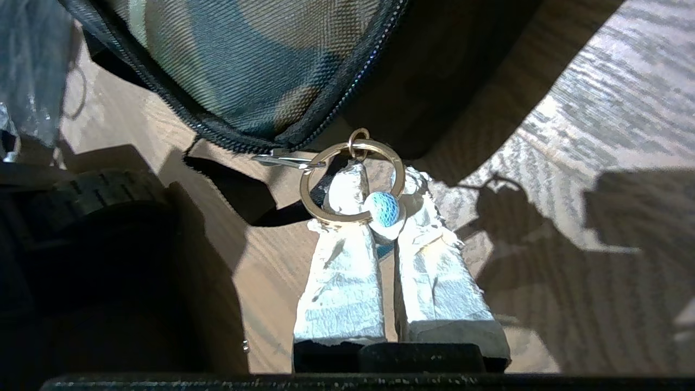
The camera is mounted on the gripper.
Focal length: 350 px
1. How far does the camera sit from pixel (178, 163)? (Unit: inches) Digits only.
16.9
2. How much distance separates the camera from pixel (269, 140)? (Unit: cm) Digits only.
13.9
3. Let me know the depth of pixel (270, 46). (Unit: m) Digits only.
0.124
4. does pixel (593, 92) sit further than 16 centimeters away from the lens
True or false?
True
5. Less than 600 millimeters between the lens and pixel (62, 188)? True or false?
True
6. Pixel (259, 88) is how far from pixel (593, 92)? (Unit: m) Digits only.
0.197
